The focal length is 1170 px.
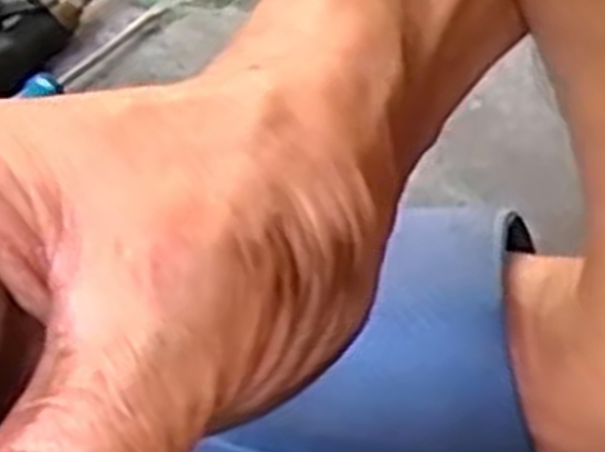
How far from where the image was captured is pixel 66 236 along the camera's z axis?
6.70 inches

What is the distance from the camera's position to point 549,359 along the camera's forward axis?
0.389m

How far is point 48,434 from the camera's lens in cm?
15.3

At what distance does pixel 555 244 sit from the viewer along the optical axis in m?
0.565

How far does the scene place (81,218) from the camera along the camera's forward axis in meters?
0.170

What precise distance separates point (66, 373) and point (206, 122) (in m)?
0.049

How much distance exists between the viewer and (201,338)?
0.524 ft

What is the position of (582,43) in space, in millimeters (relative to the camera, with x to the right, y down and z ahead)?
(66, -44, 285)

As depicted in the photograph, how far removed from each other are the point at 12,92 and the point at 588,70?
1.028ft

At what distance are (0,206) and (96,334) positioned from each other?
2.7 cm

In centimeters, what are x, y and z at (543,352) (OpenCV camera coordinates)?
(7.7, 4.0, 39.2)

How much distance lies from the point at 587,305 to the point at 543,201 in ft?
0.611

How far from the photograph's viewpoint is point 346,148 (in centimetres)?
19.6

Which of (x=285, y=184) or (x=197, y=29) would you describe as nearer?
(x=285, y=184)

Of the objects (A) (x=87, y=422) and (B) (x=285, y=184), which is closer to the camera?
(A) (x=87, y=422)

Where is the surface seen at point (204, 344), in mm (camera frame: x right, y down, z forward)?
(-13, 16, 160)

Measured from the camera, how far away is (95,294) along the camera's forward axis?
16.2 centimetres

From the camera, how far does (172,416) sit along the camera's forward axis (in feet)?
0.520

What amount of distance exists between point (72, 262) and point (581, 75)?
172mm

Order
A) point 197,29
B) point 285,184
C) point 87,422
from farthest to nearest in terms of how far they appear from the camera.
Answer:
point 197,29
point 285,184
point 87,422

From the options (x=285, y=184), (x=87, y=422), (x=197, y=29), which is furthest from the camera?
(x=197, y=29)

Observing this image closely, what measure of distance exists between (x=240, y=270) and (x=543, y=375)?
248 mm
